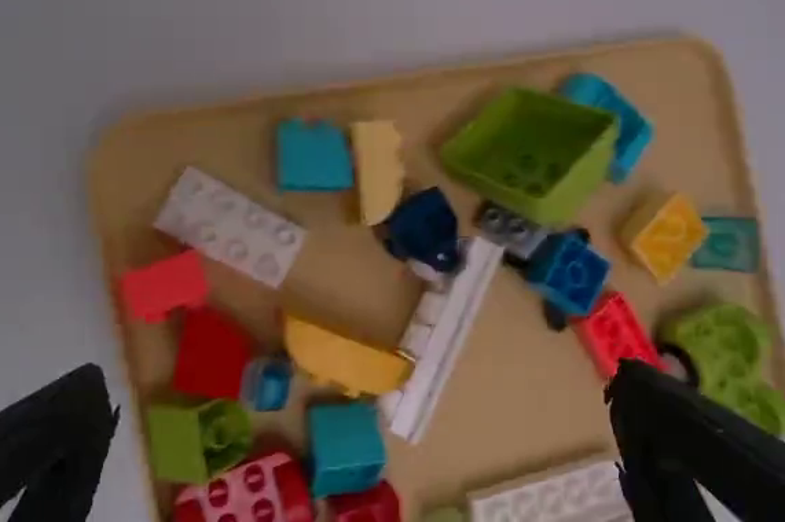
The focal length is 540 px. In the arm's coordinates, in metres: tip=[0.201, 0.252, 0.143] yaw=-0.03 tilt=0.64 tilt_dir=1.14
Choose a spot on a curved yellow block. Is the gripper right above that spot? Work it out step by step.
Curved yellow block: pixel (347, 359)
Going straight down, the gripper lands at: (262, 311)
Gap right in the image ≈ 0.035 m
Gap up in the image ≈ -0.019 m
Image right, in the arm's axes = (cos(yaw), sin(yaw)) = (cos(-0.03), sin(-0.03)) = (1.000, -0.030)
Image up, in the arm's axes = (-sin(yaw), cos(yaw)) = (0.030, 1.000)
Move = gap right * image right + gap up * image up = 0.035 * (1.000, -0.030) + (-0.019) * (0.030, 1.000) = (0.034, -0.020) m
Goal = tip + move = (0.201, 0.252) + (0.034, -0.020) = (0.235, 0.232) m
Distance to move = sqrt(0.034^2 + (-0.020)^2) = 0.039 m
Lined up (within 0.02 m)? 0.039 >= 0.02, so no
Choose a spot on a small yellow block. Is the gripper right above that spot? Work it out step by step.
Small yellow block: pixel (664, 235)
Going straight down, the gripper lands at: (262, 311)
Gap right in the image ≈ 0.225 m
Gap up in the image ≈ 0.038 m
Image right, in the arm's axes = (cos(yaw), sin(yaw)) = (cos(-0.03), sin(-0.03)) = (1.000, -0.030)
Image up, in the arm's axes = (-sin(yaw), cos(yaw)) = (0.030, 1.000)
Move = gap right * image right + gap up * image up = 0.225 * (1.000, -0.030) + 0.038 * (0.030, 1.000) = (0.226, 0.031) m
Goal = tip + move = (0.201, 0.252) + (0.226, 0.031) = (0.427, 0.283) m
Distance to move = sqrt(0.226^2 + 0.031^2) = 0.228 m
Lined up (within 0.02 m)? 0.228 >= 0.02, so no
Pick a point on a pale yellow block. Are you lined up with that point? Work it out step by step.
Pale yellow block: pixel (377, 169)
Going straight down, the gripper lands at: (262, 311)
Gap right in the image ≈ 0.049 m
Gap up in the image ≈ 0.067 m
Image right, in the arm's axes = (cos(yaw), sin(yaw)) = (cos(-0.03), sin(-0.03)) = (1.000, -0.030)
Image up, in the arm's axes = (-sin(yaw), cos(yaw)) = (0.030, 1.000)
Move = gap right * image right + gap up * image up = 0.049 * (1.000, -0.030) + 0.067 * (0.030, 1.000) = (0.051, 0.066) m
Goal = tip + move = (0.201, 0.252) + (0.051, 0.066) = (0.252, 0.318) m
Distance to move = sqrt(0.051^2 + 0.066^2) = 0.083 m
Lined up (within 0.02 m)? 0.083 >= 0.02, so no
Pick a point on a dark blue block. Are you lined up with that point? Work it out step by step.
Dark blue block: pixel (425, 231)
Going straight down, the gripper lands at: (262, 311)
Gap right in the image ≈ 0.072 m
Gap up in the image ≈ 0.038 m
Image right, in the arm's axes = (cos(yaw), sin(yaw)) = (cos(-0.03), sin(-0.03)) = (1.000, -0.030)
Image up, in the arm's axes = (-sin(yaw), cos(yaw)) = (0.030, 1.000)
Move = gap right * image right + gap up * image up = 0.072 * (1.000, -0.030) + 0.038 * (0.030, 1.000) = (0.073, 0.036) m
Goal = tip + move = (0.201, 0.252) + (0.073, 0.036) = (0.274, 0.288) m
Distance to move = sqrt(0.073^2 + 0.036^2) = 0.081 m
Lined up (within 0.02 m)? 0.081 >= 0.02, so no
